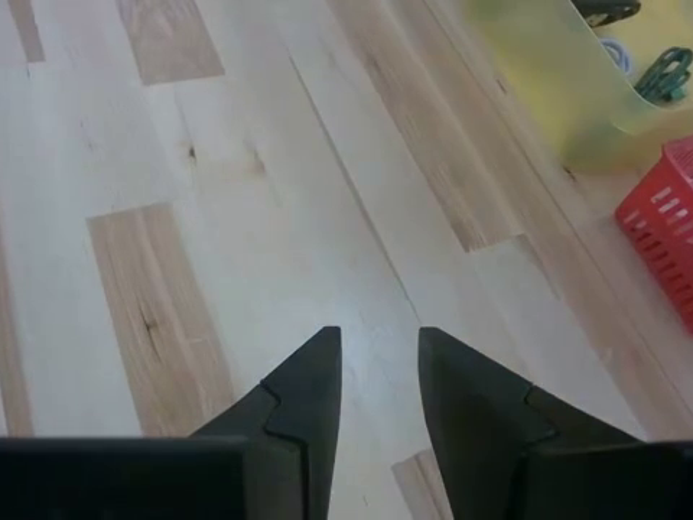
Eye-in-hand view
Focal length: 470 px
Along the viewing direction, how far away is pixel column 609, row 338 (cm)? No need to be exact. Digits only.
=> 26
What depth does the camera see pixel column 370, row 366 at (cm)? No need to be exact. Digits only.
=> 22
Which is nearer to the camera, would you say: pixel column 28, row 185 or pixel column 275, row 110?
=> pixel column 28, row 185
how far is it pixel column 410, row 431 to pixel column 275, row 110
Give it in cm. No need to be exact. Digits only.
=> 19
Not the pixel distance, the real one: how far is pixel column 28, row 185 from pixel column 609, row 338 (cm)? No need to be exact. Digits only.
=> 31
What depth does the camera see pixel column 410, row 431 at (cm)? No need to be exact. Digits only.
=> 21
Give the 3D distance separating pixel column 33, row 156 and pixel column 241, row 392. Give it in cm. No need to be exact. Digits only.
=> 15
